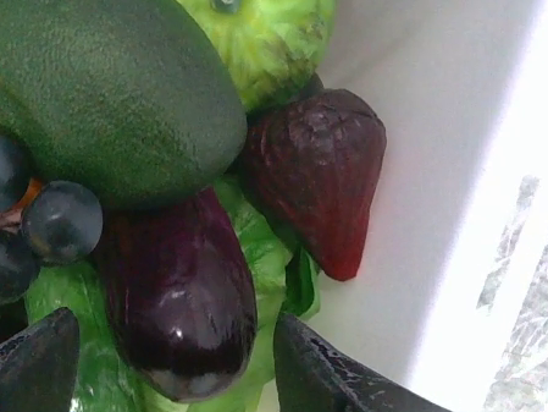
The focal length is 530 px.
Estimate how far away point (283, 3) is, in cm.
15.2
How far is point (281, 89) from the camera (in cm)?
16.4
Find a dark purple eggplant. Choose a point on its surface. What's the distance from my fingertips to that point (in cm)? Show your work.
Where the fingertips would meet: at (174, 319), depth: about 14.9 cm
Dark purple eggplant: at (178, 297), depth: about 13.1 cm
Ahead = object depth - fingertip depth = 13.1 - 14.9 = -1.8 cm
Right of the fingertips: about 0.2 cm
Down from the fingertips: about -0.8 cm
Straight-line distance = sqrt(ahead^2 + right^2 + down^2) = sqrt((-1.8)^2 + 0.2^2 + (-0.8)^2) = 2.0 cm
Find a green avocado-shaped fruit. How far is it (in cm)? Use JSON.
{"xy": [83, 65], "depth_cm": 11.3}
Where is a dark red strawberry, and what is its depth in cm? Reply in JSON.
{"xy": [317, 169], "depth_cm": 16.5}
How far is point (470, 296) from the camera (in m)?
0.13
